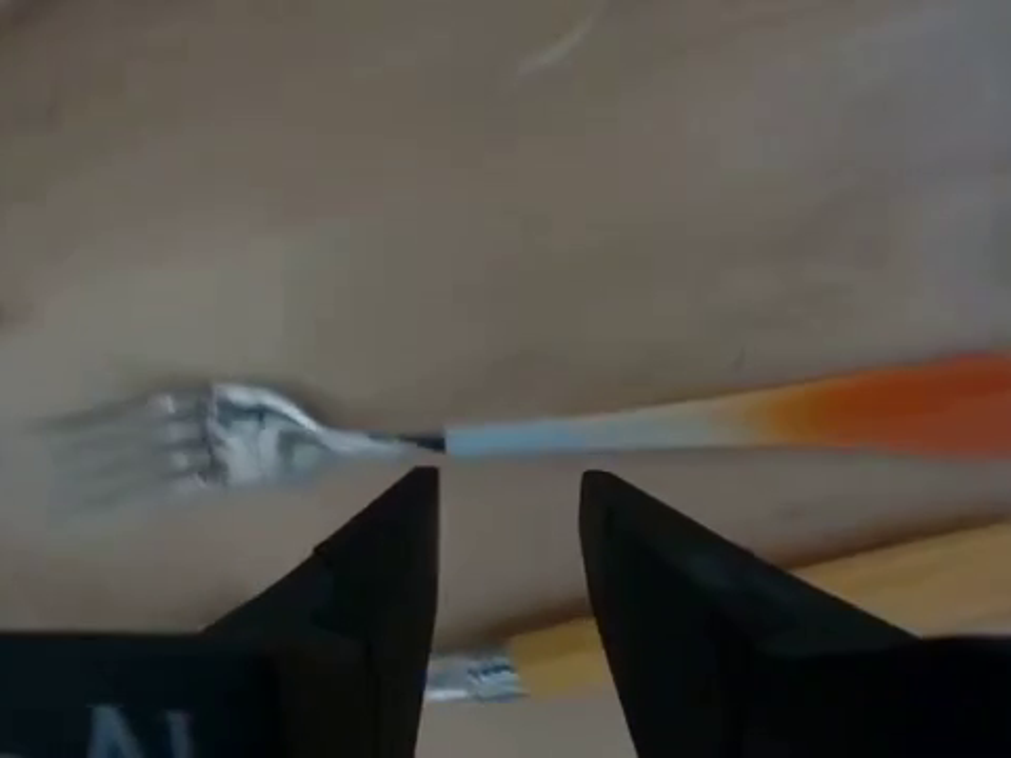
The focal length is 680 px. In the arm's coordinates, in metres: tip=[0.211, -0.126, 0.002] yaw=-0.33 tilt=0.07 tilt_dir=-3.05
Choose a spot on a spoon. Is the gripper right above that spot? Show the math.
Spoon: pixel (873, 580)
Where the gripper would land: (517, 442)
Offset right in the picture ≈ 0.069 m
Offset up in the picture ≈ -0.025 m
Picture right, in the arm's axes = (cos(yaw), sin(yaw)) = (cos(-0.33), sin(-0.33)) = (0.946, -0.324)
Picture up, in the arm's axes = (-sin(yaw), cos(yaw)) = (0.324, 0.946)
Move = offset right × picture right + offset up × picture up = 0.069 × (0.946, -0.324) + (-0.025) × (0.324, 0.946) = (0.057, -0.046) m
Target = tip + move = (0.211, -0.126) + (0.057, -0.046) = (0.268, -0.172) m
Distance to move = √(0.057² + (-0.046)²) = 0.073 m
Lined up (within 0.02 m)? 0.073 ≥ 0.02, so no
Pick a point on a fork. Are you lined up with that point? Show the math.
Fork: pixel (620, 424)
Where the gripper would land: (517, 442)
Offset right in the picture ≈ 0.020 m
Offset up in the picture ≈ 0.005 m
Picture right, in the arm's axes = (cos(yaw), sin(yaw)) = (cos(-0.33), sin(-0.33)) = (0.946, -0.324)
Picture up, in the arm's axes = (-sin(yaw), cos(yaw)) = (0.324, 0.946)
Move = offset right × picture right + offset up × picture up = 0.020 × (0.946, -0.324) + 0.005 × (0.324, 0.946) = (0.021, -0.002) m
Target = tip + move = (0.211, -0.126) + (0.021, -0.002) = (0.232, -0.128) m
Distance to move = √(0.021² + (-0.002)²) = 0.021 m
Lined up (within 0.02 m)? 0.021 ≥ 0.02, so no
